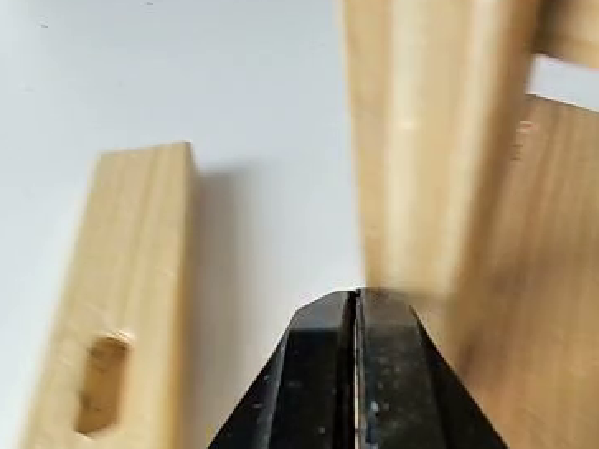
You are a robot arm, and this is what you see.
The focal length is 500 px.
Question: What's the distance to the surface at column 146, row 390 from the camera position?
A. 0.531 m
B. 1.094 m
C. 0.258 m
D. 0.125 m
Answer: D

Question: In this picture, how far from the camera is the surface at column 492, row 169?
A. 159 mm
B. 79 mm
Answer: B

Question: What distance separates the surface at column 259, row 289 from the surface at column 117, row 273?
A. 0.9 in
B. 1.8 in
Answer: B

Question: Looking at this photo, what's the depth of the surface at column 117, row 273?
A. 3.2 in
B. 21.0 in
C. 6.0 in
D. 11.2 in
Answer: C

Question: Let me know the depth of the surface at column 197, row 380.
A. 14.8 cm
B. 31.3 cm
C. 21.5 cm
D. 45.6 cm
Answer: A

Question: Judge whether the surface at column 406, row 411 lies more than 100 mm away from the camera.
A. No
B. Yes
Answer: A

